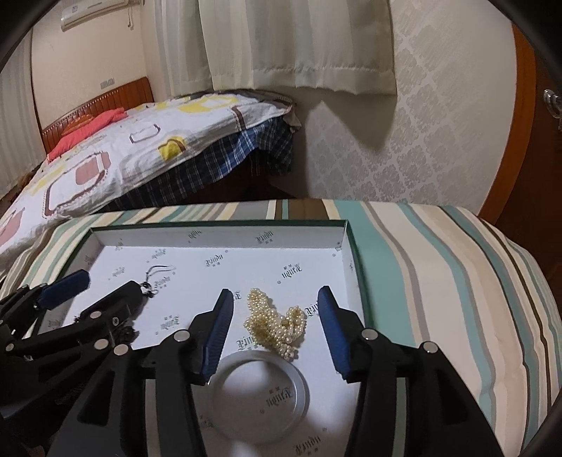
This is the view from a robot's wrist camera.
(1) Distance of the spot at pixel 293,151 from the lens, in cm? A rough figure will do.
Solution: 86 centimeters.
(2) Please give distance of the spot at pixel 216,417 from the spot at pixel 123,179. I need it in cm. A rough figure will do.
Solution: 59 centimeters.
(3) Of the two, the spot at pixel 216,417 and the spot at pixel 139,84, which one is farther back?
Solution: The spot at pixel 139,84.
